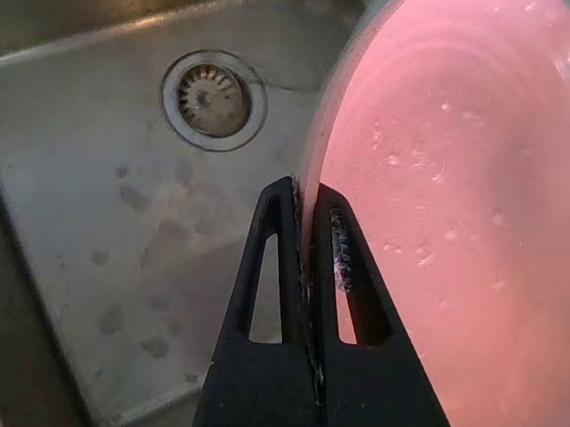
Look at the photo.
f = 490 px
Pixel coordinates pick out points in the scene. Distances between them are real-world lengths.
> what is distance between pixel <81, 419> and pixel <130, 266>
149 millimetres
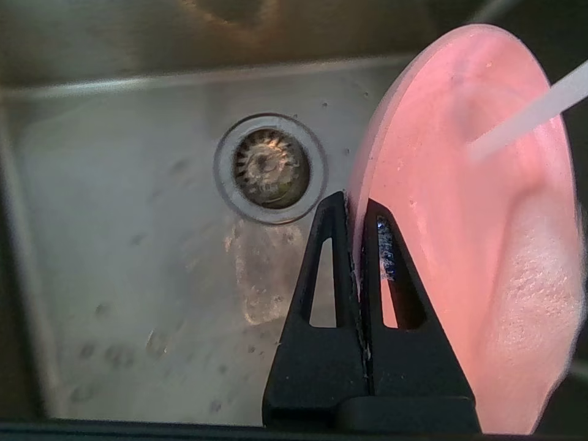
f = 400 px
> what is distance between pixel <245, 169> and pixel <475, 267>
271 millimetres
